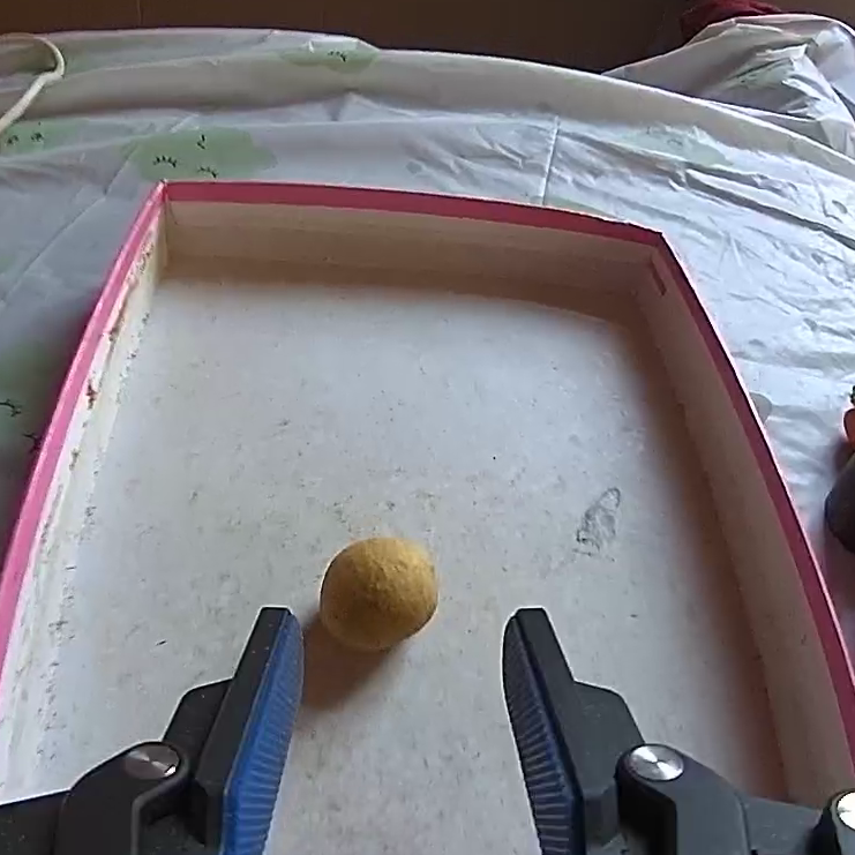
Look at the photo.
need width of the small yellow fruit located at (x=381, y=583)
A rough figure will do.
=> 1 inch.
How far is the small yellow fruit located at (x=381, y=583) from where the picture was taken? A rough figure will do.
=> 6 inches.
